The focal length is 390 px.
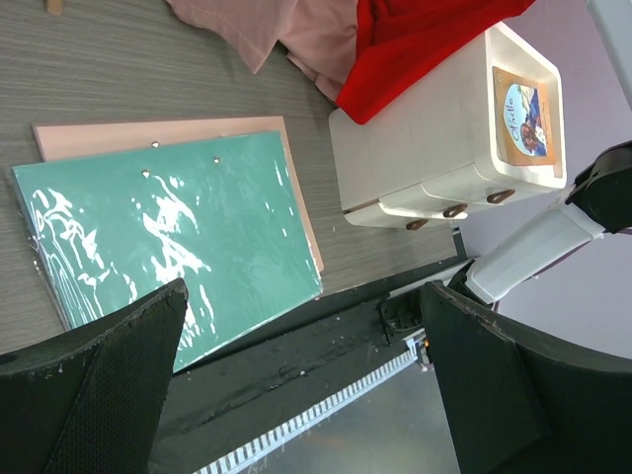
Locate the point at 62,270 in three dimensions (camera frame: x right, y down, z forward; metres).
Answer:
(-0.231, 0.028, 0.349)

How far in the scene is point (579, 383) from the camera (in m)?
0.064

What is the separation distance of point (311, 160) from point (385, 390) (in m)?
0.384

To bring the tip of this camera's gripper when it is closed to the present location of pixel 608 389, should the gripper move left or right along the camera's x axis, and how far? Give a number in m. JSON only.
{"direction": "right", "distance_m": 0.047}

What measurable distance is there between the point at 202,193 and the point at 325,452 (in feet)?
1.237

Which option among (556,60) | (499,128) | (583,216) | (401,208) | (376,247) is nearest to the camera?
(583,216)

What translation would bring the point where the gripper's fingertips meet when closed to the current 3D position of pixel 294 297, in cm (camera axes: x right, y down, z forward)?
(-2.7, 6.2, 38.0)

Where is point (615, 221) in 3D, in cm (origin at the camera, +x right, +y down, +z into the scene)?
(31.4, -1.8, 40.3)

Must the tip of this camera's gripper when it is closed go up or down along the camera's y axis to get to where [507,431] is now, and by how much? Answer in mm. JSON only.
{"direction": "down", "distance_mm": 25}

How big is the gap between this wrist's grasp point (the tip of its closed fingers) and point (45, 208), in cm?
31.3

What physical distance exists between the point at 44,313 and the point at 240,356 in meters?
0.209

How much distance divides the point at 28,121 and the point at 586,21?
899 mm

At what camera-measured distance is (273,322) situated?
513 mm

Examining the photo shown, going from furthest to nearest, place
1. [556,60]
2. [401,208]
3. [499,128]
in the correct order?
[556,60], [401,208], [499,128]

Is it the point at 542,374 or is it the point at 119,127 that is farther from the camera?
the point at 119,127

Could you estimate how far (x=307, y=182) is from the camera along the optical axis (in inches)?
23.43

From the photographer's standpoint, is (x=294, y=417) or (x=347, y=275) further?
(x=347, y=275)

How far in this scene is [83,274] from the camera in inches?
14.17

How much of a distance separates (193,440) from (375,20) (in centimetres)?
67.9

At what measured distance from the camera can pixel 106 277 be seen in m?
0.374

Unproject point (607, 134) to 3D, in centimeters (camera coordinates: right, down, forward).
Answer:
(53.8, -19.3, 70.9)

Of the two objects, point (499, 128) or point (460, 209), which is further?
point (460, 209)

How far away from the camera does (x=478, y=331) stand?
0.101 meters

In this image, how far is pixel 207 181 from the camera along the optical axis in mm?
456

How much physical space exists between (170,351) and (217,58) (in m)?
0.500

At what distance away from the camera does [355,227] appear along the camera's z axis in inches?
25.49

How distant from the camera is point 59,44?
40.3 centimetres
